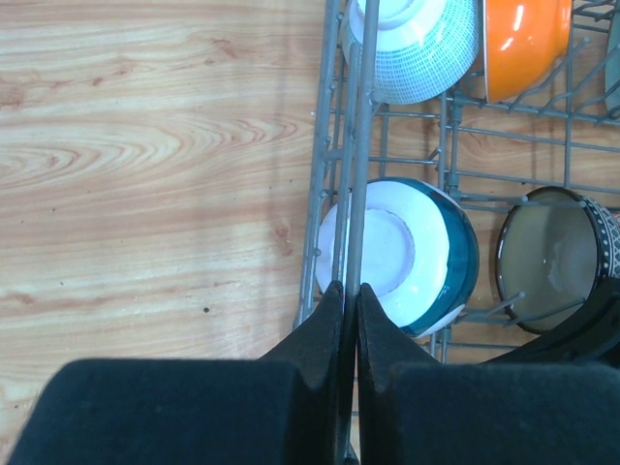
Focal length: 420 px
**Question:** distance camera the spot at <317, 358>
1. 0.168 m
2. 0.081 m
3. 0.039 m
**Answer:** 2

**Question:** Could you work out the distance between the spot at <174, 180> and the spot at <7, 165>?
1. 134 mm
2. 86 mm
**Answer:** 1

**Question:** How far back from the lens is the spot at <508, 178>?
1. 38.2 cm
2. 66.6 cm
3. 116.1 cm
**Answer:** 1

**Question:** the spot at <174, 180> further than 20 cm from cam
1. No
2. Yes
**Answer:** 2

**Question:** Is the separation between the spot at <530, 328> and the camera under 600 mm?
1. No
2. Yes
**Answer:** 2

